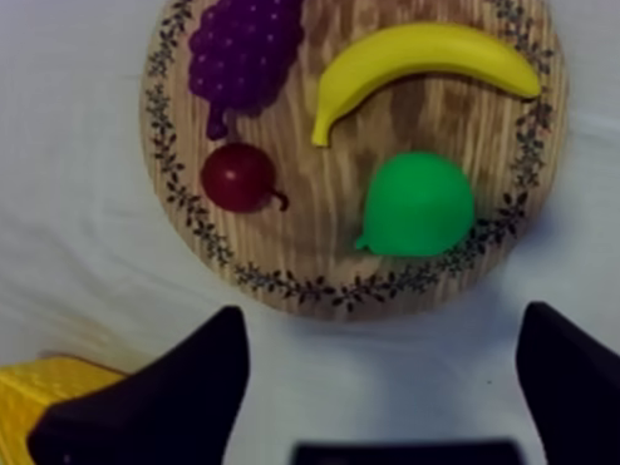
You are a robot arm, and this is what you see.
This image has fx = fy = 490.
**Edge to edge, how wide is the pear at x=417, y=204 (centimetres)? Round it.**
7

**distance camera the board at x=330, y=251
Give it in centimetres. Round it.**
38

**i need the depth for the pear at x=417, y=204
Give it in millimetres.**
308

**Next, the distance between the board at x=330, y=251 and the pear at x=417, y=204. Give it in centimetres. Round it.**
10

